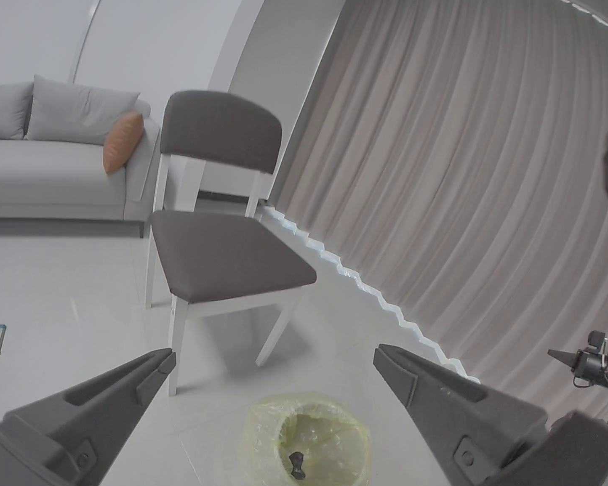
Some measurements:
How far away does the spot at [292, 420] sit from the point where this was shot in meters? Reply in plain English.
The spot at [292, 420] has a depth from the camera of 0.403 meters.
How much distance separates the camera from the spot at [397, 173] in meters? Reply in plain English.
Measured from the camera, the spot at [397, 173] is 1.520 meters away.
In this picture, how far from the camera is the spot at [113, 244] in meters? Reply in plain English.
Relative to the camera, the spot at [113, 244] sits at a depth of 0.872 meters.
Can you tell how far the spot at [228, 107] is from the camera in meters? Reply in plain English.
The camera is separated from the spot at [228, 107] by 0.537 meters.
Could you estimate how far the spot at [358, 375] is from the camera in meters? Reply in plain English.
Looking through the camera, the spot at [358, 375] is about 0.881 meters away.
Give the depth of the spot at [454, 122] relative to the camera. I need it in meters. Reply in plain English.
The spot at [454, 122] appears at a camera distance of 1.224 meters.
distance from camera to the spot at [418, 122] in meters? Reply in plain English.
Measured from the camera, the spot at [418, 122] is 1.385 meters away.
